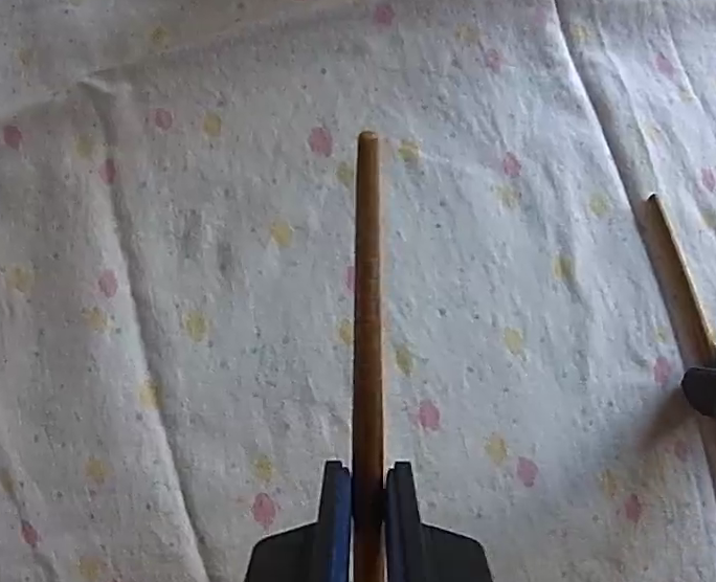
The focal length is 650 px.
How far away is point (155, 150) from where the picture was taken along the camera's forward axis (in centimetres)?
21.7

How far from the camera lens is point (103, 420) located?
0.650ft

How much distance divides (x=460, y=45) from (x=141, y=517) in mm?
201

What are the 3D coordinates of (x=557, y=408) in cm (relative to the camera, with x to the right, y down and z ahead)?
(6.7, 3.9, 20.6)

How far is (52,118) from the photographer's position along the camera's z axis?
0.22 metres

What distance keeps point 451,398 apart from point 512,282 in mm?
44

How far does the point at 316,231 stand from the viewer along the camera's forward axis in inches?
8.42

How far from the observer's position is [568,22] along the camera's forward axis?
0.754ft

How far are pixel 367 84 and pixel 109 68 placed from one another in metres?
0.10

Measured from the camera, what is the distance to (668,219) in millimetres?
219

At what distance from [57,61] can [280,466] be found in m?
0.18

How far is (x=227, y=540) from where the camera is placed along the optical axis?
0.636 ft

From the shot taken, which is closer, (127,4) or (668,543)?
(668,543)

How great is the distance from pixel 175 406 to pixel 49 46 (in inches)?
5.98

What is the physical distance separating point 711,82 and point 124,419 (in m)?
0.26

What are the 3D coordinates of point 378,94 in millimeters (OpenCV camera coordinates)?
(7, -71, 224)

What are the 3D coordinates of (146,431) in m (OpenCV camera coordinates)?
(-0.069, 0.045, 0.198)

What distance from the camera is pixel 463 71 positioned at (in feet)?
0.74

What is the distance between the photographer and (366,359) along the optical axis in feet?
0.41

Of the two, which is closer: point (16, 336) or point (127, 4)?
point (16, 336)
